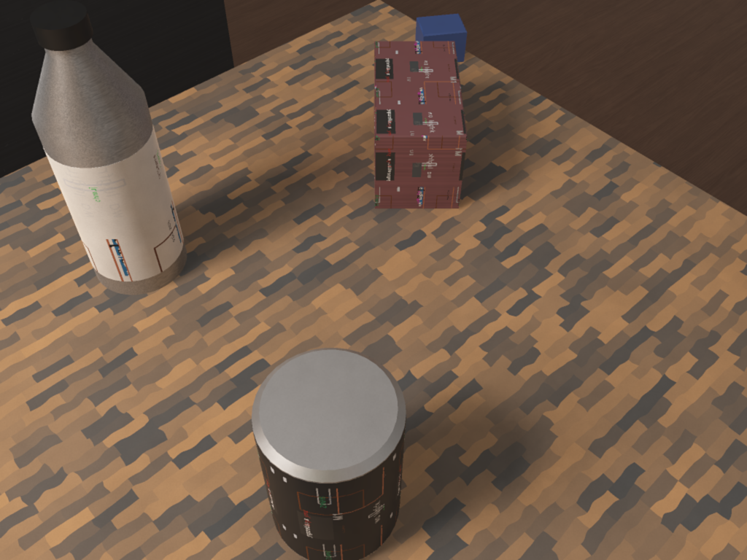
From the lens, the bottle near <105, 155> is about 458 millimetres away.
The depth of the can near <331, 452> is 352 millimetres.
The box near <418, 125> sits 563 millimetres from the camera.
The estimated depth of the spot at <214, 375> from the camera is 509 millimetres.
